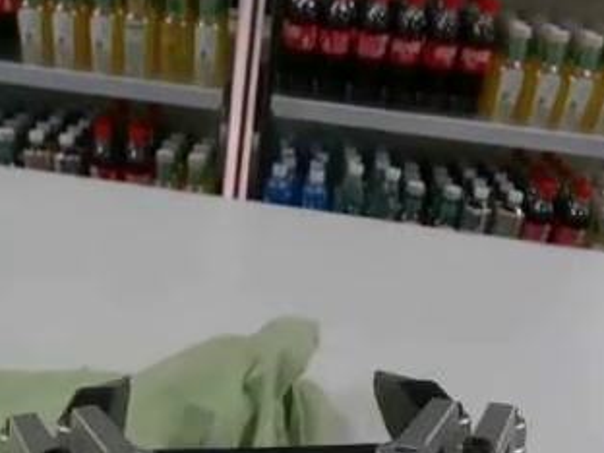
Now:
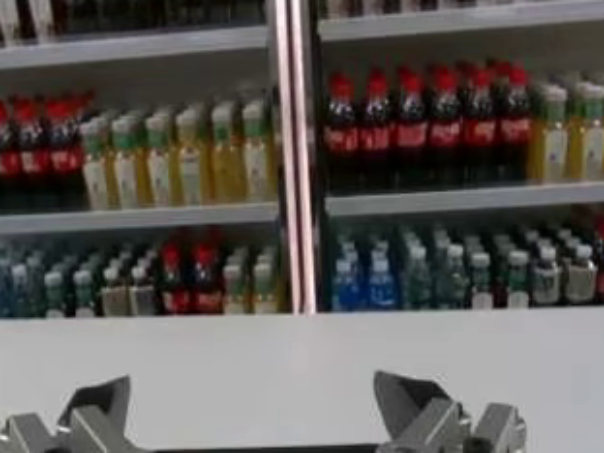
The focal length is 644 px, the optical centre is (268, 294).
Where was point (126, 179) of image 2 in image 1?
[64, 34]
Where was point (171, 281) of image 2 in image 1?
[100, 155]
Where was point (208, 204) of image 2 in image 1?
[149, 79]
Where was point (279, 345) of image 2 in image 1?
[190, 227]
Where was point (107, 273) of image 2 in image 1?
[32, 135]
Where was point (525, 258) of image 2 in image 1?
[459, 194]
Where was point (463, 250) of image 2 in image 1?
[401, 175]
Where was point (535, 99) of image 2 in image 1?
[500, 32]
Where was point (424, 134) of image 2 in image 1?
[384, 47]
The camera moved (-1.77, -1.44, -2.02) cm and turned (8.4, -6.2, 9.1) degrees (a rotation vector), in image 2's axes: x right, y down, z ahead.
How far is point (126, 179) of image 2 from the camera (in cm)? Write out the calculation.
Same point in image 1: (64, 34)
Lens distortion: small
Without the rotation = (64, 34) rotated by (-8.4, 6.2, -9.1) degrees = (117, 171)
Parallax in x = 117 - 126 = -9 px, too small to triangulate
Estimated depth ~ 144.4 cm
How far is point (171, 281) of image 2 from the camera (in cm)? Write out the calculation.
Same point in image 1: (100, 155)
Lens distortion: small
Without the rotation = (100, 155) rotated by (-8.4, 6.2, -9.1) degrees = (163, 275)
Parallax in x = 163 - 171 = -8 px, too small to triangulate
Estimated depth ~ 149.7 cm
